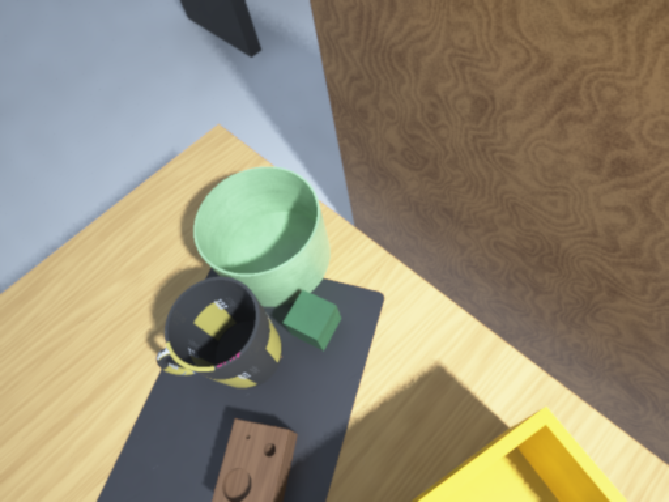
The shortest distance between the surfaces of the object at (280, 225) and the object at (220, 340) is 1.1 centimeters.
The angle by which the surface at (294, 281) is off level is 88 degrees.
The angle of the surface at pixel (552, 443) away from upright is 0 degrees.
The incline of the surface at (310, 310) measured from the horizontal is 0 degrees.
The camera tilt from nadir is 30 degrees.
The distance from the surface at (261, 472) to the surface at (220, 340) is 16.2 centimeters.
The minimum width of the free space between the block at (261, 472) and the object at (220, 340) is 3.4 centimeters.
